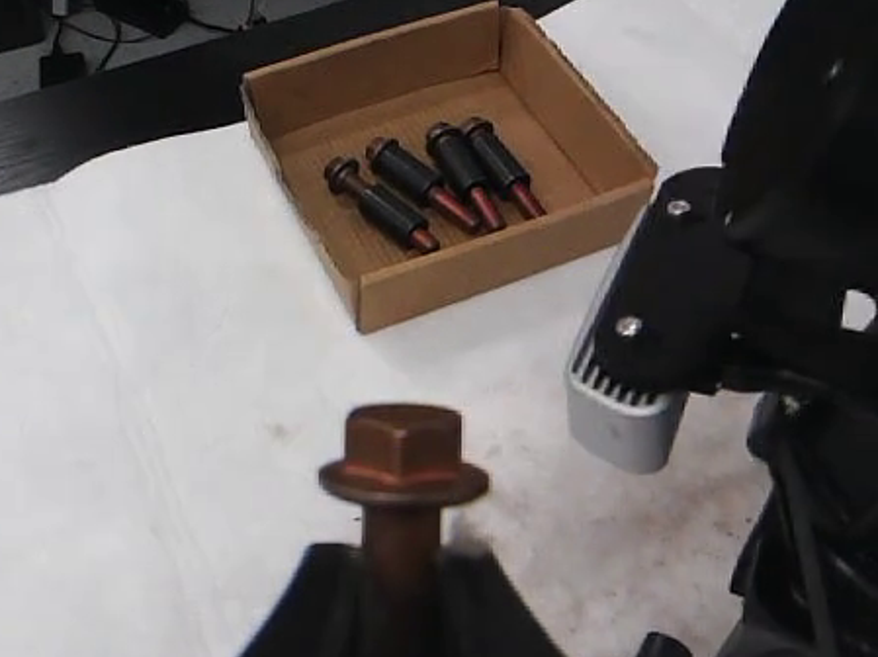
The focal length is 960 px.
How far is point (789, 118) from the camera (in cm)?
16.9
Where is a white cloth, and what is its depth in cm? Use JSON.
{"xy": [14, 392], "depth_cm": 42.8}
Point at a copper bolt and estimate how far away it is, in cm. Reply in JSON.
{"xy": [401, 470], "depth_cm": 10.7}
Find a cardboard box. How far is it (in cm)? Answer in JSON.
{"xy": [483, 59], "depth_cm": 54.6}
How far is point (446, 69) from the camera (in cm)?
54.0
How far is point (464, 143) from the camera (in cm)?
49.8
